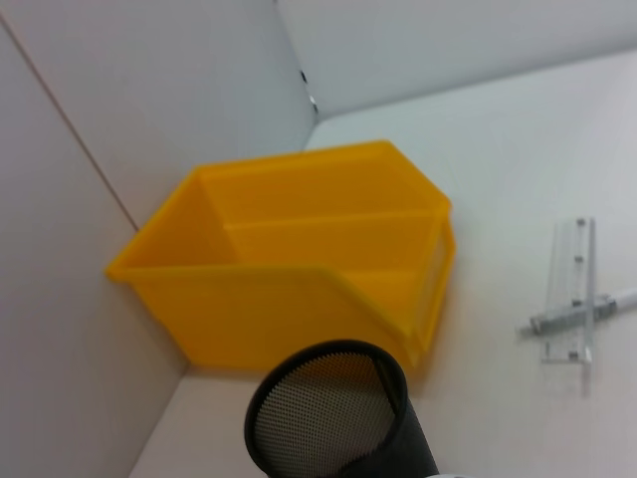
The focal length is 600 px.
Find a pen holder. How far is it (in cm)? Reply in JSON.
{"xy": [332, 422], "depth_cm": 34.7}
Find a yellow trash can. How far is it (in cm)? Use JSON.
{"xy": [300, 290], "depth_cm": 37.4}
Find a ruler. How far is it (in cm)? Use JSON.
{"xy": [573, 290], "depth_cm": 41.7}
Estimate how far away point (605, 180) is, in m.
0.512
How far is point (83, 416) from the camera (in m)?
0.406
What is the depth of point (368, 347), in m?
0.309
